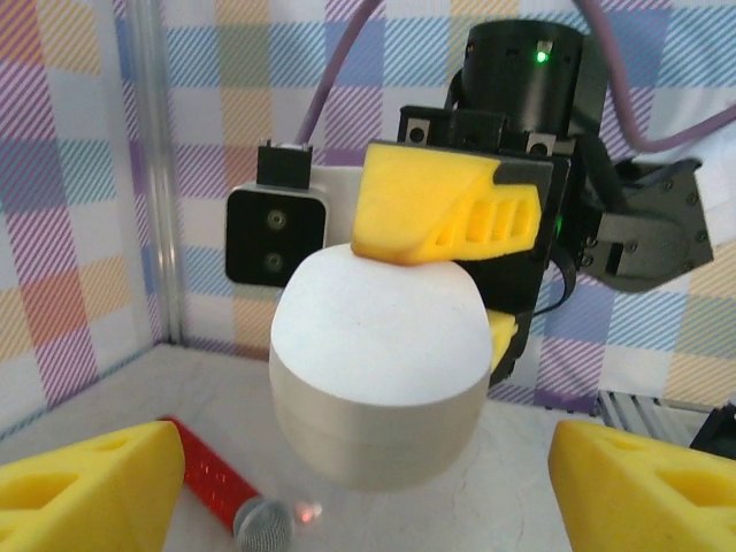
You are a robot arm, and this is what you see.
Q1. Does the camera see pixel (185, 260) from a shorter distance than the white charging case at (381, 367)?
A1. No.

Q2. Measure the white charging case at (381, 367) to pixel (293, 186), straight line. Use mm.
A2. 132 millimetres.

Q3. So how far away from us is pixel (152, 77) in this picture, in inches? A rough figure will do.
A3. 28 inches.

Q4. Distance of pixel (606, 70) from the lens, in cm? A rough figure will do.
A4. 23 centimetres.

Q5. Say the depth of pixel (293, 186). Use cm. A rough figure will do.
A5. 19 centimetres.

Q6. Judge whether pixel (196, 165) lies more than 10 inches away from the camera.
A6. Yes.

